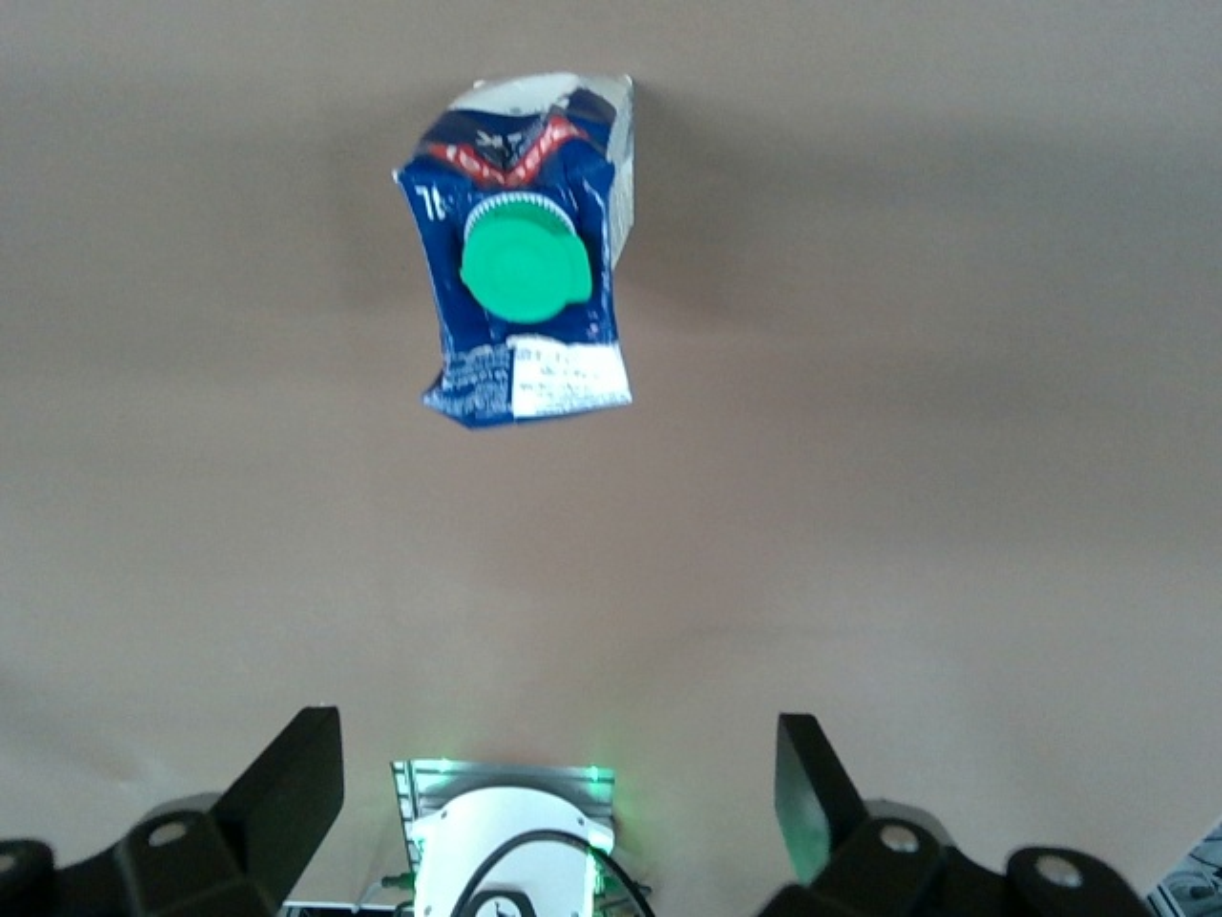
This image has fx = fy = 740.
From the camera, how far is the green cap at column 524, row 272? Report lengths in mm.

196 mm.

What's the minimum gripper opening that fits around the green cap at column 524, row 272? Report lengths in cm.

3.3 cm.

